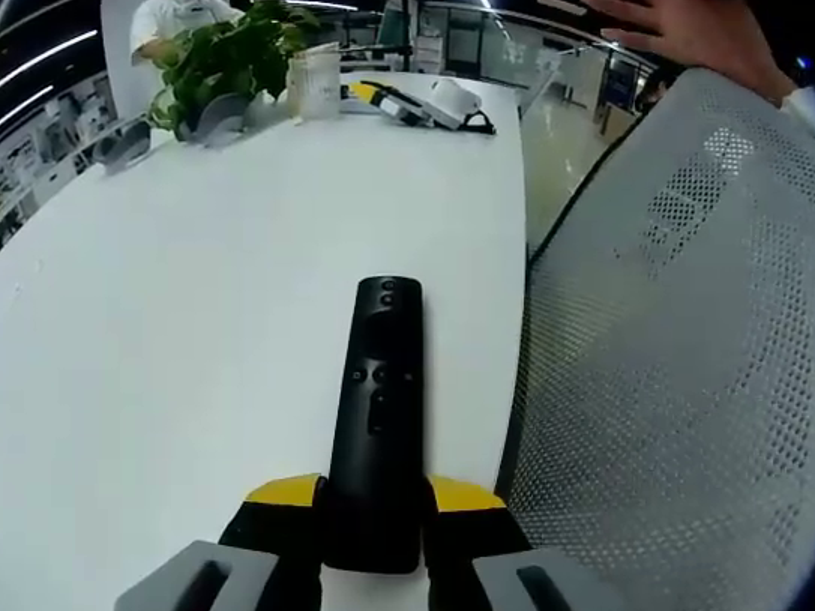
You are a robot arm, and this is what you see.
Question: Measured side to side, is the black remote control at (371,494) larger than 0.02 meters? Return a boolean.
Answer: True

